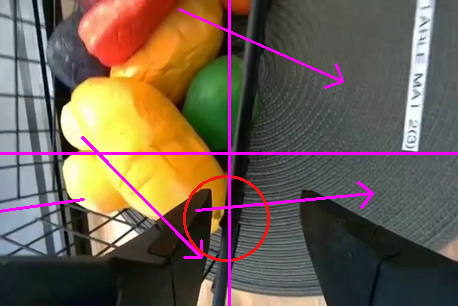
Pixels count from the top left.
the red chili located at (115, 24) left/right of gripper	left
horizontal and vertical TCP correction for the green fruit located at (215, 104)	0.9 inches to the left, then 1.1 inches up
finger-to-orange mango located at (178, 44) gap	4.5 inches
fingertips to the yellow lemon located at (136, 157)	3.1 inches
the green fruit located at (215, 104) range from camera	6.8 inches
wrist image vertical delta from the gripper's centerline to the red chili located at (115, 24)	2.9 inches up
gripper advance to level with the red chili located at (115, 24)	2.9 inches
